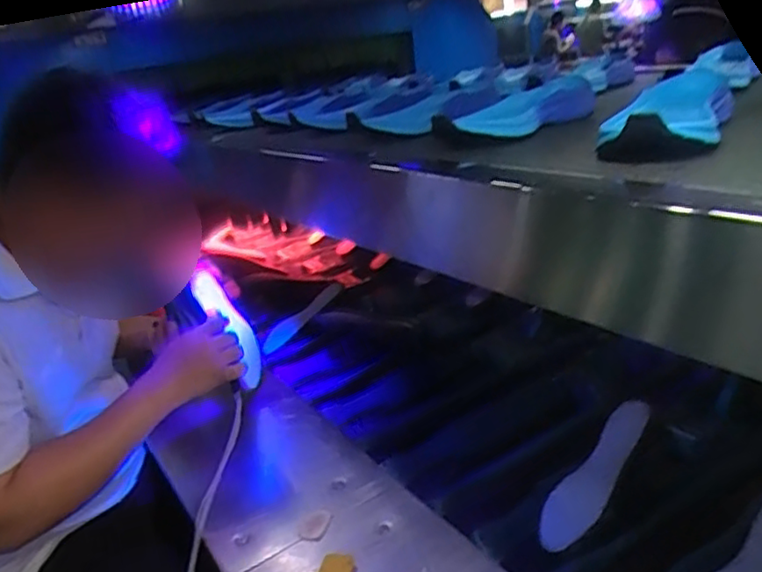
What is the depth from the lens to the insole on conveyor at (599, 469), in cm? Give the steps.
Edges: (650, 407), (542, 546)
Real span across the view ≈ 21.8 cm
Span in the image = √((650 - 542)² + (546 - 407)²) = 176 px
Focal length ≈ 630 px
Depth = focal length × real span / span in the image = 630 × 21.8 / 176 = 78.0 cm
